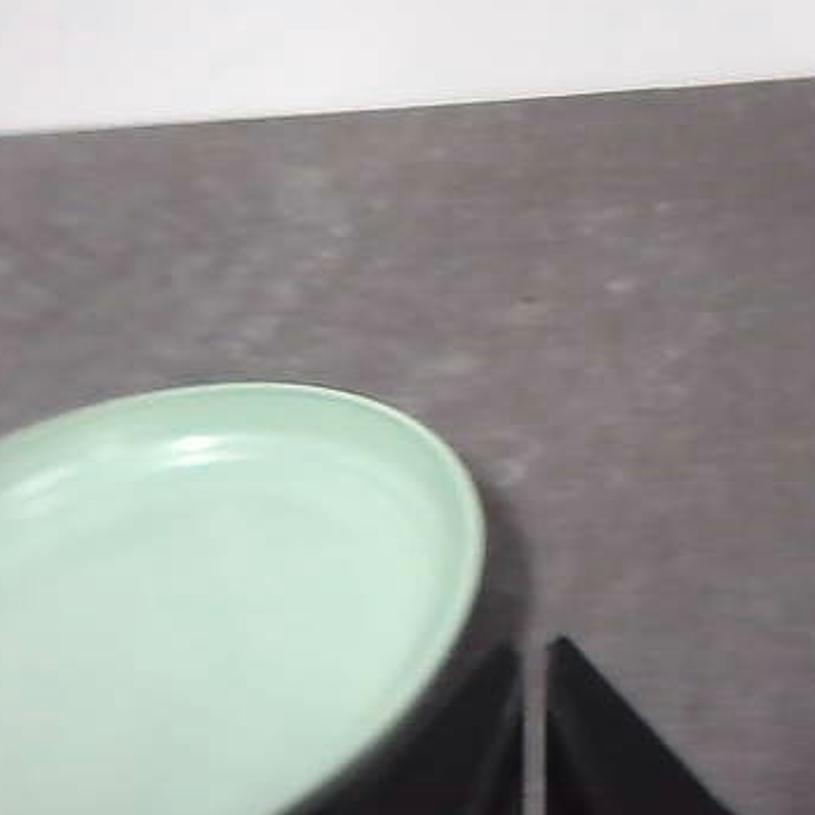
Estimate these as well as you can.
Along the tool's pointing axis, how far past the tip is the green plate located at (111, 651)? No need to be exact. 0.16 m
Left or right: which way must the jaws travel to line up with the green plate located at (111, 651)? Left
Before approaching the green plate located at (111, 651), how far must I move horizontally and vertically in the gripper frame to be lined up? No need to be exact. Left by 0.12 m, down by 0.10 m
